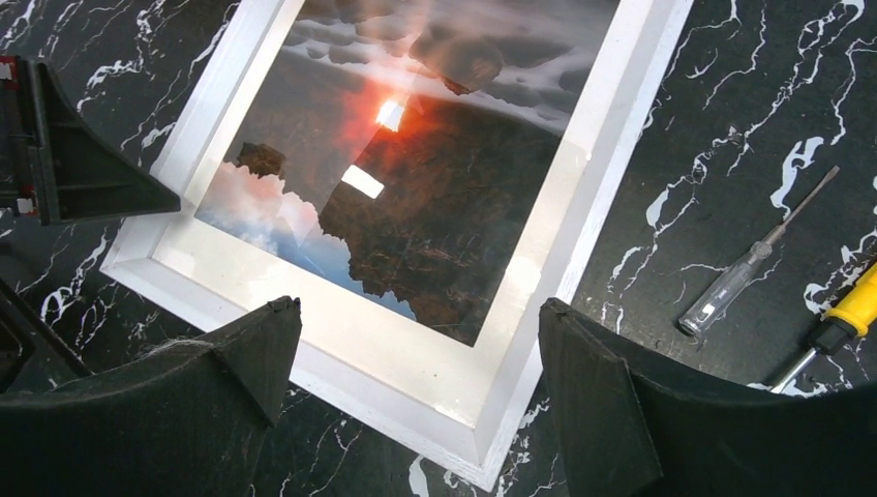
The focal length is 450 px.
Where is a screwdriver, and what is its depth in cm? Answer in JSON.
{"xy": [707, 310], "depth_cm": 26.0}
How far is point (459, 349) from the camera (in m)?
0.294
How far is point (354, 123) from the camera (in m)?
0.350
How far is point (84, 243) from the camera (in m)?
0.398
